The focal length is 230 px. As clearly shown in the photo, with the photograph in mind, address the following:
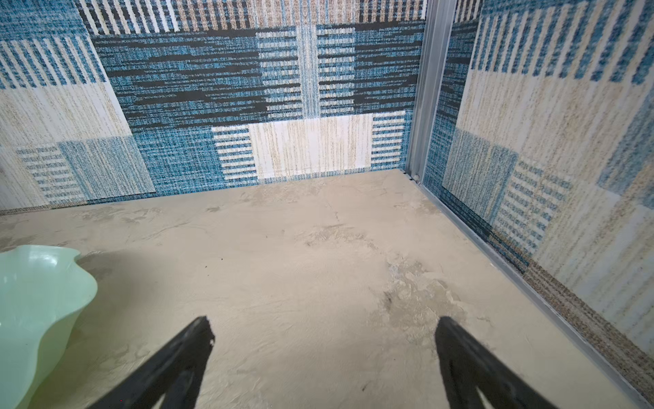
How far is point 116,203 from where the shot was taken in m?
0.434

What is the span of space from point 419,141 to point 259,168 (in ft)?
1.143

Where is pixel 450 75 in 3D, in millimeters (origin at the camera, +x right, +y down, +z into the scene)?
(225, -208, 407)

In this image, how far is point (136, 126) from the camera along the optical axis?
426mm

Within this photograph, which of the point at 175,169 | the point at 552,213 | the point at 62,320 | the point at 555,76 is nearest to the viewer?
the point at 62,320

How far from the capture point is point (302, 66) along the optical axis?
421mm

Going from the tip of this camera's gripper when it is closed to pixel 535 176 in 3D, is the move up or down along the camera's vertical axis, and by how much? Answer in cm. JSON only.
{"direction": "up", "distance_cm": 8.0}

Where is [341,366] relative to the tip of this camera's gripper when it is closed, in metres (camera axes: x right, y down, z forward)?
(0.016, 0.080, 0.100)

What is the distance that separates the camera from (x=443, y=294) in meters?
0.248

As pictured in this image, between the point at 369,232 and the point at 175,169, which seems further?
the point at 175,169

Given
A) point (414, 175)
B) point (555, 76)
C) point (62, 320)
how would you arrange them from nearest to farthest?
1. point (62, 320)
2. point (555, 76)
3. point (414, 175)

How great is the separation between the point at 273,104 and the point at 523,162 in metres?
0.405

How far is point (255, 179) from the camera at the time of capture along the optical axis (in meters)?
0.509

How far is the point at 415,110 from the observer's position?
18.70 inches

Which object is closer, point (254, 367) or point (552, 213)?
point (254, 367)

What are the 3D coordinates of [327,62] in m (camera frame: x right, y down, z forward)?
(0.007, -0.240, 0.423)

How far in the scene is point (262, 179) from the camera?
1.678 feet

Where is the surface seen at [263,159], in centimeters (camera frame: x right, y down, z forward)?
(-12.9, -8.4, 49.0)

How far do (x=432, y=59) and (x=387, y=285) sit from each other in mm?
387

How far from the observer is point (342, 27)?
0.401 meters

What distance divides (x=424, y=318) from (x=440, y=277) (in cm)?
6.0

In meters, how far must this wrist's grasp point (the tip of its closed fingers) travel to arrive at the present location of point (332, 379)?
0.127

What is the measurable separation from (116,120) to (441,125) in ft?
1.991

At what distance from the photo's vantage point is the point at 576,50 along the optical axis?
0.743 ft

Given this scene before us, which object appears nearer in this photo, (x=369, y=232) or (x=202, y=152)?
(x=369, y=232)

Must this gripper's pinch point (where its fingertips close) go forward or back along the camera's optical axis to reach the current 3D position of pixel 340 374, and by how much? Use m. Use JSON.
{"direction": "forward", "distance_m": 0.096}

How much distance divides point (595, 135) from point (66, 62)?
2.322 ft
